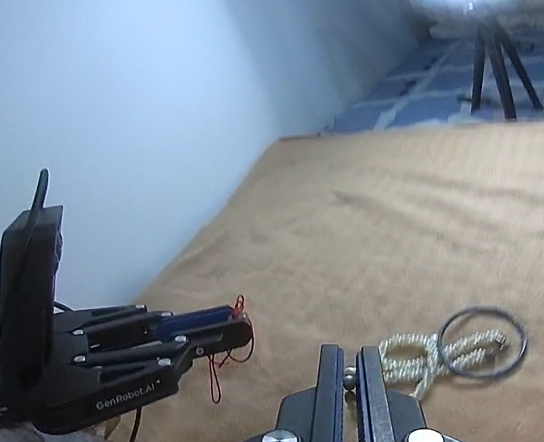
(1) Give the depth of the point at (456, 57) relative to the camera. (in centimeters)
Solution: That's 90.8 cm.
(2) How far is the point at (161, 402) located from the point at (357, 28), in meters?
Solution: That's roughly 0.896 m.
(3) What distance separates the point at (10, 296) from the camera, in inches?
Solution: 6.8 in or so.
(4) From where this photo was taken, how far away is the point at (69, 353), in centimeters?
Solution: Maybe 21.6 cm.
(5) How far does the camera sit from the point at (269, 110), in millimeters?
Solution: Somewhere near 775 mm.
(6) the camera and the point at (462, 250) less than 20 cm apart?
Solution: No.
